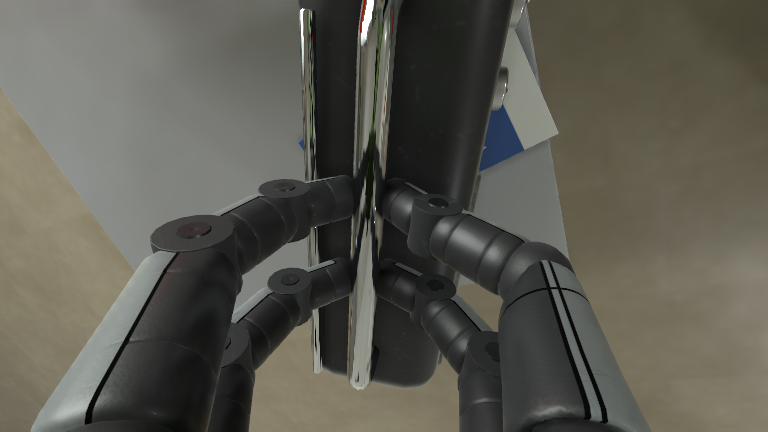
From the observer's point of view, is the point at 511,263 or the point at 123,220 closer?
the point at 511,263

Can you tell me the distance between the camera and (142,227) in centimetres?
42.1

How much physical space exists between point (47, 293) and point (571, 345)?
1.847m

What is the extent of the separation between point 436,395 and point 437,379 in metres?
0.078

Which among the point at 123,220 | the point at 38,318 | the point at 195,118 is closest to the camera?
the point at 195,118

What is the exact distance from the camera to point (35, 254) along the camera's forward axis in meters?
1.201

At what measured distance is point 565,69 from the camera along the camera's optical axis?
2.104 feet

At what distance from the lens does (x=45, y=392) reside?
65.16 inches

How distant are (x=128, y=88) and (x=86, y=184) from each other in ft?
0.507

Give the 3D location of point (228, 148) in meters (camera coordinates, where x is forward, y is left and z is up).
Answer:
(0.348, 0.164, 0.071)

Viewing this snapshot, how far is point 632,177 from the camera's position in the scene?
70.1cm

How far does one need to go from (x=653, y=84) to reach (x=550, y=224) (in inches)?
20.97

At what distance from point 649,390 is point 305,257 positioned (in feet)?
3.584

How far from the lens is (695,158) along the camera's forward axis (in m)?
0.663

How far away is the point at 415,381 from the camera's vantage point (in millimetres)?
202

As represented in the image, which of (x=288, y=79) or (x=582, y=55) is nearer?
(x=288, y=79)

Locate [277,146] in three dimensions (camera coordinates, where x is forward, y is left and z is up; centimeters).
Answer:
(33.6, 10.8, 7.1)

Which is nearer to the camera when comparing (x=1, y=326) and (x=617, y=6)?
(x=617, y=6)

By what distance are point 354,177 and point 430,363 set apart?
0.452ft

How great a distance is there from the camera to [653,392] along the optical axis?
0.931 m

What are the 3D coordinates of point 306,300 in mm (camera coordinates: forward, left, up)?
(122, 29, -31)

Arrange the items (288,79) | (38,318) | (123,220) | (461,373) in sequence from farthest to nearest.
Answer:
(38,318)
(123,220)
(288,79)
(461,373)

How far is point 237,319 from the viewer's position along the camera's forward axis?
10.3cm
